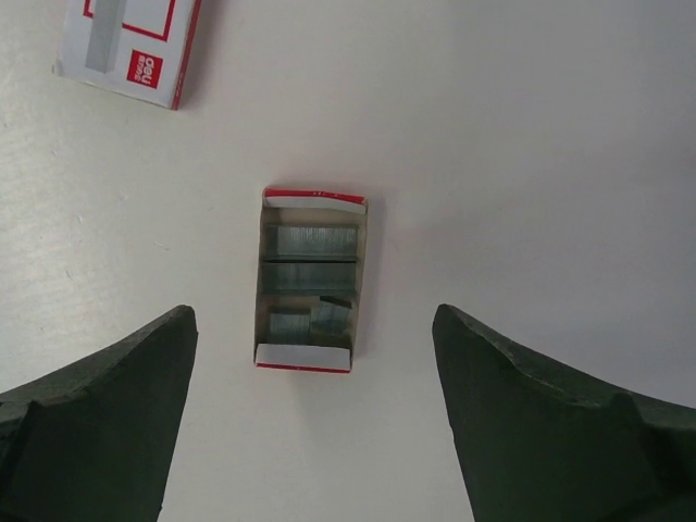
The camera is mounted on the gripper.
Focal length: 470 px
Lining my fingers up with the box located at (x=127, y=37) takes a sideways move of 6 cm to the left.
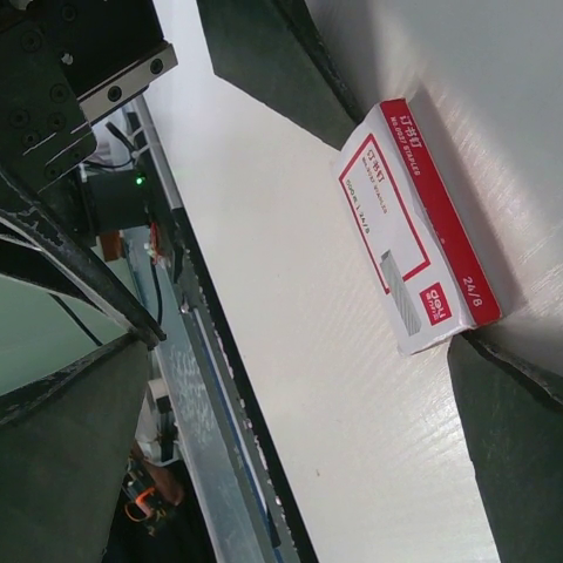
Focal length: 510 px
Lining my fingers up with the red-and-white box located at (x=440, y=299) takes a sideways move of 4 cm to the right.
